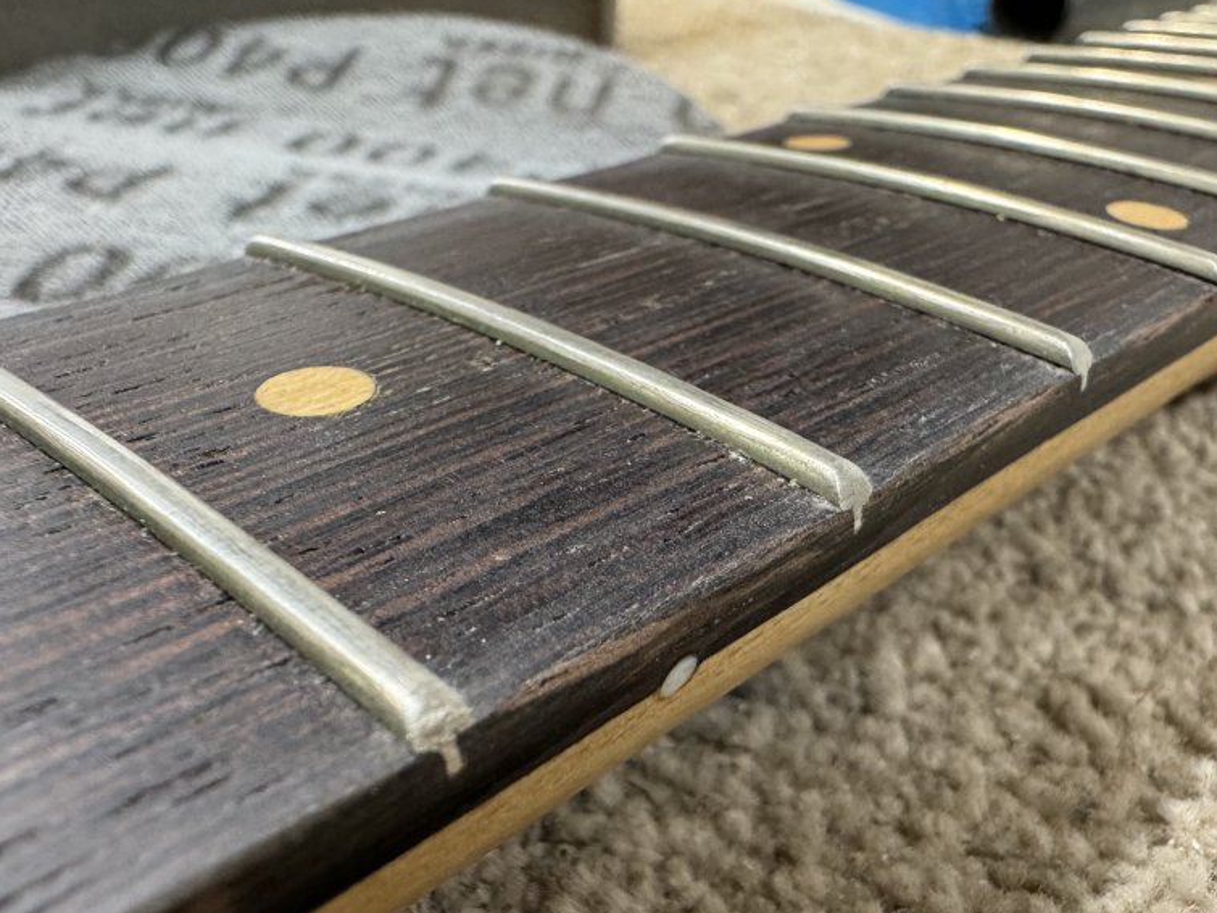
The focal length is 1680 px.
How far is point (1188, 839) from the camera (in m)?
0.106
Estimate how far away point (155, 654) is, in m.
0.070
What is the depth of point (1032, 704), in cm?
11.6
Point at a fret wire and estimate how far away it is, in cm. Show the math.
Pixel: (592, 368)
Endpoints: (253, 237), (868, 484)
Size in pixels = sqrt((868 - 253)**2 + (484 - 237)**2) = 663 px
Real size ~ 3.6 cm
Distance = focal length * real size / size in pixels = 1680 * 3.6 / 663 = 9.1 cm
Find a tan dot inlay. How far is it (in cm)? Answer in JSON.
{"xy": [316, 392], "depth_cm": 8.8}
